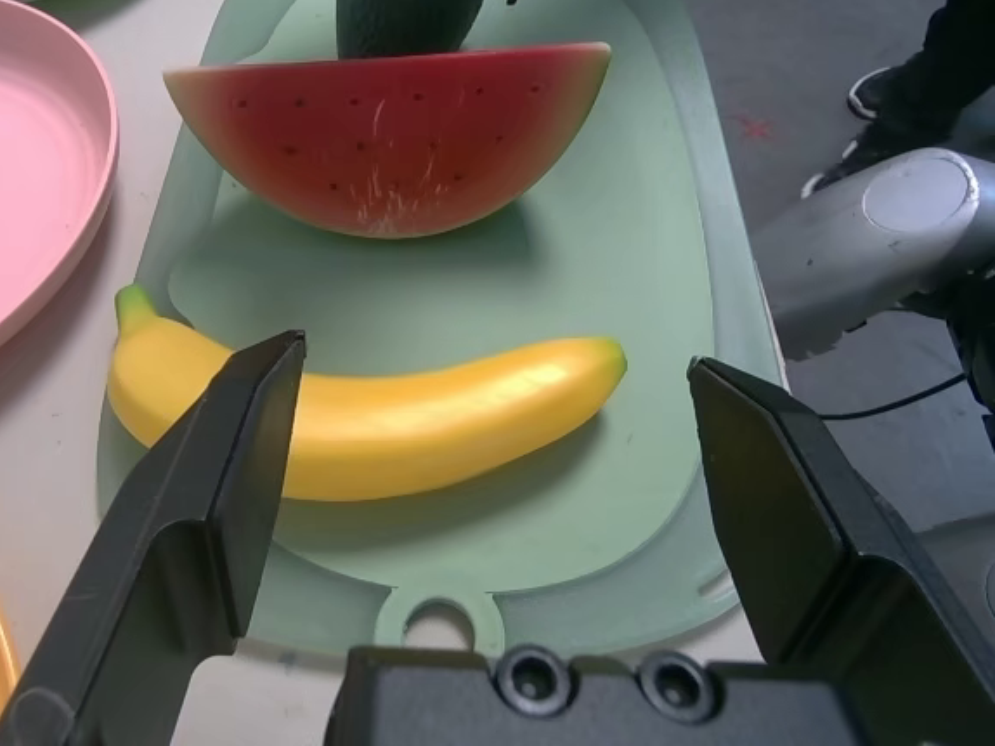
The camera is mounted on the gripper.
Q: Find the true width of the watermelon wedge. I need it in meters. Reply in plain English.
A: About 0.055 m, judging by the image.
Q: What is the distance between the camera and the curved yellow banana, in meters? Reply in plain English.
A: Approximately 0.171 m.
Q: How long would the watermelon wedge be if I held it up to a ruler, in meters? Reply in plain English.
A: around 0.106 m
